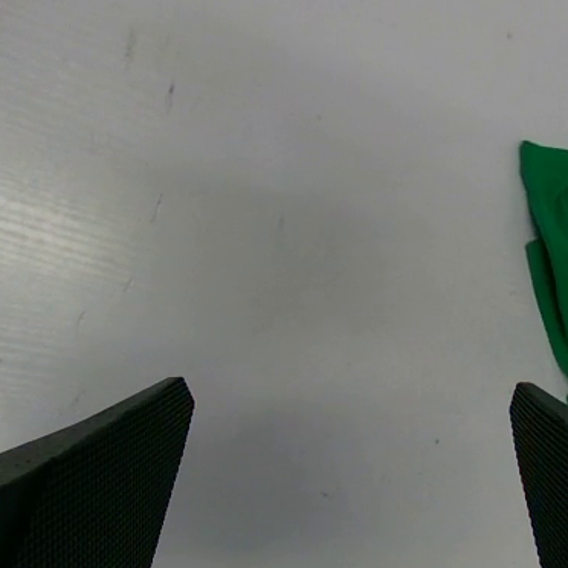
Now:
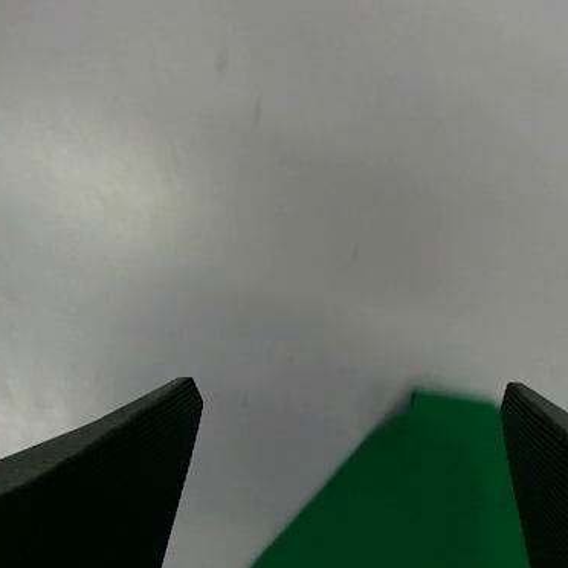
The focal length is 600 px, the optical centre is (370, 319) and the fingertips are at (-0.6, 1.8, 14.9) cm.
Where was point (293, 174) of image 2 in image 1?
[216, 203]
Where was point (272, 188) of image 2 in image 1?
[197, 216]
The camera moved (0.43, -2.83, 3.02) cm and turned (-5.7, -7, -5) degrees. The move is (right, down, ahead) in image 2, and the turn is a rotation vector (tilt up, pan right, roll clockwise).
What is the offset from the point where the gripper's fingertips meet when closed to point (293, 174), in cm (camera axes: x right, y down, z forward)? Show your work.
In image 1: (216, 203)
Lens distortion: small
Without the rotation = (216, 203) rotated by (5.7, 7, 5) degrees = (302, 133)
Shift in y = 133 - 174 = -41 px
Pixels from centre = 133 - 319 = -186 px
Depth = (focal length * move down - pixels from centre * move ahead) / shift = (600 * (-2.83) - (-186) * 3.02) / (-41) = (-1698 - (-561.72)) / (-41) = -1136.28 / (-41) = 27.7 cm
Right of the camera = (x - centre x) * depth / focal length = (293 - 370) * 27.7 / 600 = -3.6 cm
Down from the camera = (y - centre y) * depth / focal length = (174 - 319) * 27.7 / 600 = -6.7 cm
Offset = (right, down, depth) - fingertips = (-3.6, -6.7, 27.7) - (-0.6, 1.8, 14.9) = (-3.0, -8.5, 12.8) cm
Between the fingers? no
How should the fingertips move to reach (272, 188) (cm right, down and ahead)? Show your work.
In image 1: (197, 216)
Lens distortion: small
Without the rotation = (197, 216) rotated by (5.7, 7, 5) degrees = (283, 145)
Shift in y = 145 - 188 = -43 px
Pixels from centre = 145 - 319 = -174 px
Depth = (focal length * move down - pixels from centre * move ahead) / shift = (600 * (-2.83) - (-174) * 3.02) / (-43) = (-1698 - (-525.48)) / (-43) = -1172.52 / (-43) = 27.3 cm
Right of the camera = (x - centre x) * depth / focal length = (272 - 370) * 27.3 / 600 = -4.5 cm
Down from the camera = (y - centre y) * depth / focal length = (188 - 319) * 27.3 / 600 = -6.0 cm
Offset = (right, down, depth) - fingertips = (-4.5, -6.0, 27.3) - (-0.6, 1.8, 14.9) = (-3.9, -7.8, 12.4) cm
Between the fingers? no
